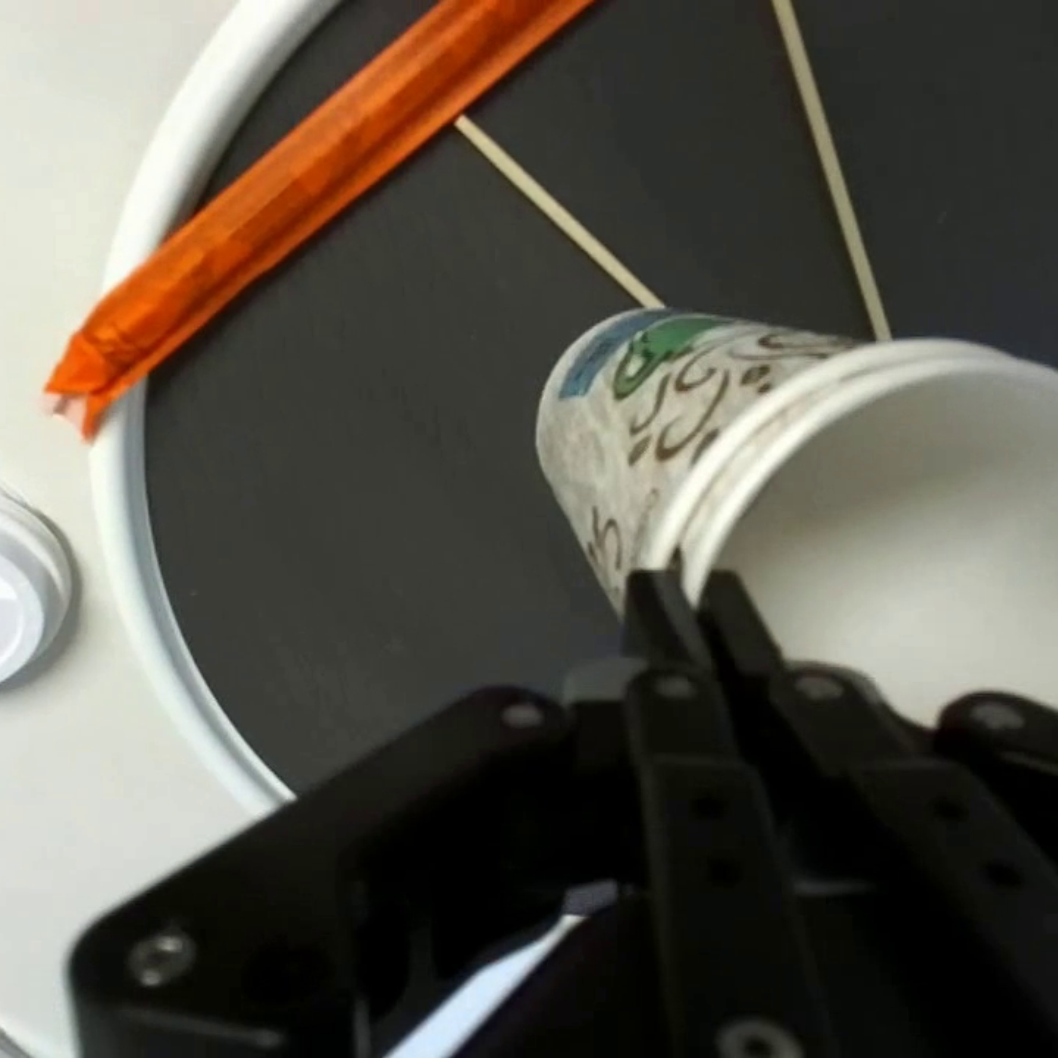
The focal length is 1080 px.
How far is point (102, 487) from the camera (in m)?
0.351
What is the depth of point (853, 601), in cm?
23.5
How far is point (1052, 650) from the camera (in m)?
0.211
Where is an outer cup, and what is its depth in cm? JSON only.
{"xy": [669, 404], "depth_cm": 20.7}
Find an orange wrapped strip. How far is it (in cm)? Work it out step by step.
Position in the image: (316, 190)
Edges: (274, 145), (335, 216)
Span in pixels = sqrt((335 - 274)**2 + (216 - 145)**2) = 94 px
Actual span ~ 2.6 cm
Depth = focal length * actual span / span in pixels = 1080 * 2.6 / 94 = 29.9 cm
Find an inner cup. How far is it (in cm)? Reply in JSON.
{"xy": [947, 531], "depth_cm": 22.2}
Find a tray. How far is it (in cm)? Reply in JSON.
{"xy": [360, 515], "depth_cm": 38.0}
